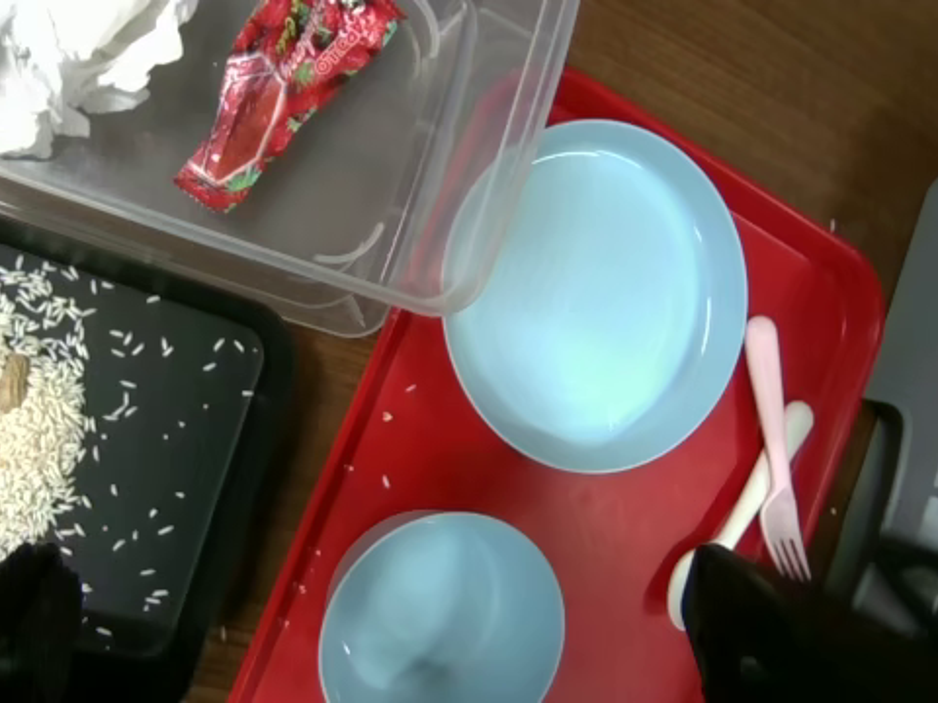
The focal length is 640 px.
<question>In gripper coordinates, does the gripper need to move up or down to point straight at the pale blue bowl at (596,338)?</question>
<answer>down</answer>
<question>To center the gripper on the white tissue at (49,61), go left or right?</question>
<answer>left</answer>
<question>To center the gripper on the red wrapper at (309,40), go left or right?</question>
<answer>left</answer>
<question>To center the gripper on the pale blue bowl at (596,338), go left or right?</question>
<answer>right</answer>
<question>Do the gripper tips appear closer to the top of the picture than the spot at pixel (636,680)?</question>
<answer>yes</answer>
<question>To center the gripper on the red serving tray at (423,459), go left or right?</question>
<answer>right</answer>
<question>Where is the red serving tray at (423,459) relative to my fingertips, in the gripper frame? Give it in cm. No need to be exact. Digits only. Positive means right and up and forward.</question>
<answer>(2, -12, 20)</answer>
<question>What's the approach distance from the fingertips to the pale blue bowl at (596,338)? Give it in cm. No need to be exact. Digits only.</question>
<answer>25</answer>
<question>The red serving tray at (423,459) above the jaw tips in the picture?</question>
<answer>yes</answer>
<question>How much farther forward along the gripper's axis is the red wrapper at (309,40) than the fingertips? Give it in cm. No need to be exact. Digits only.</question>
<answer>25</answer>
